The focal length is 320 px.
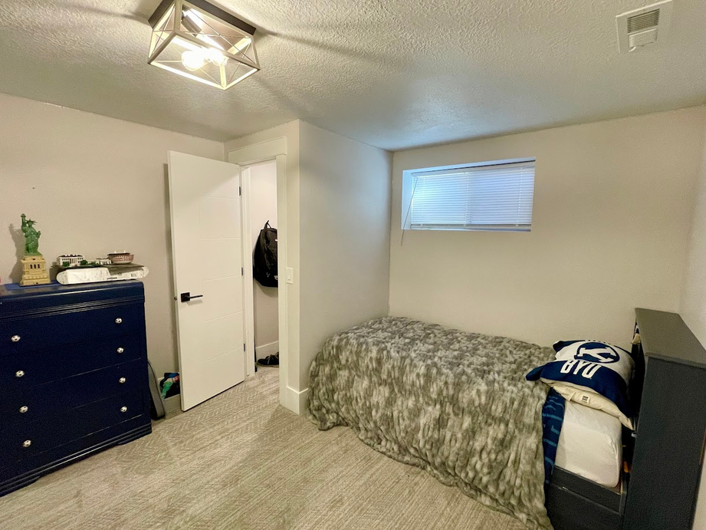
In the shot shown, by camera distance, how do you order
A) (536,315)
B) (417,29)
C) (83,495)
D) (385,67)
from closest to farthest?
(417,29)
(385,67)
(83,495)
(536,315)

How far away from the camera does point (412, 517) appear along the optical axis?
1.75m

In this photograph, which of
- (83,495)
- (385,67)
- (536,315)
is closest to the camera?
(385,67)

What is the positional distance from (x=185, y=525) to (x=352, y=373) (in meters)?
1.29

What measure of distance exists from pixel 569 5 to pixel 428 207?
2.21m

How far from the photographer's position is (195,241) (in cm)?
278

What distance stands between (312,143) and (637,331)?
269cm

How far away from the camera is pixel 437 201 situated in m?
3.20

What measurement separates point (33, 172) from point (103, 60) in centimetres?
119

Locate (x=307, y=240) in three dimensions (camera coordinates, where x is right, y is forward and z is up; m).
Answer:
(-0.36, 2.60, 0.20)

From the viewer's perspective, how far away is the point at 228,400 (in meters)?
2.94

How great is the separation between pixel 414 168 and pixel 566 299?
5.95 ft

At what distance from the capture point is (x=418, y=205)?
334 centimetres

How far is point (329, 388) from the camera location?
103 inches

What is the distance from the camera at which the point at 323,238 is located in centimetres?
273

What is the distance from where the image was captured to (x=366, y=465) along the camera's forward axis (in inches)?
84.3

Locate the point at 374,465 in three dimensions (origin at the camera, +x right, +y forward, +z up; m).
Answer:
(0.15, 2.14, -1.35)

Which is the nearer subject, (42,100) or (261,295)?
(42,100)

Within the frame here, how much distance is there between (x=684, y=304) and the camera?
190cm

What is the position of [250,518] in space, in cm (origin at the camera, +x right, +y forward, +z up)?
(-55, 174, -136)

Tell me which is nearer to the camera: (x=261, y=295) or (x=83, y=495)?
(x=83, y=495)

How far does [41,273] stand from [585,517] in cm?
343
